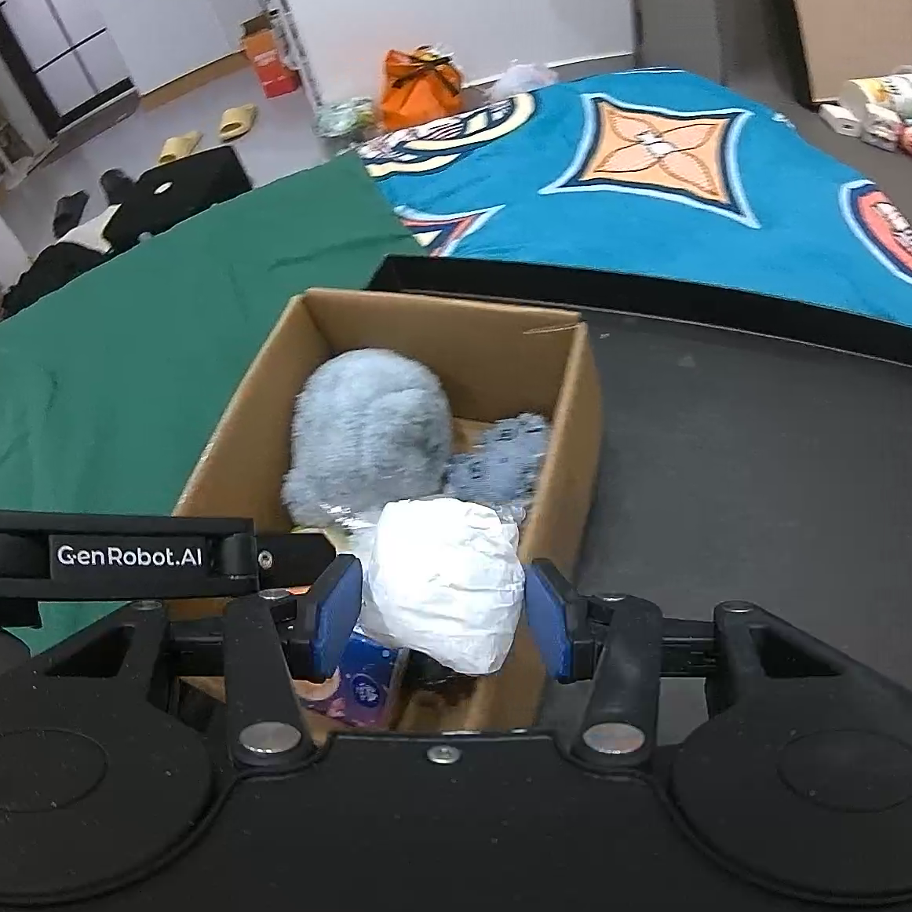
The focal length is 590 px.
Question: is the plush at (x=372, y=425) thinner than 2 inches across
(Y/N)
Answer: N.

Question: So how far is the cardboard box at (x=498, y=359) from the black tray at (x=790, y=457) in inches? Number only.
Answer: 7.0

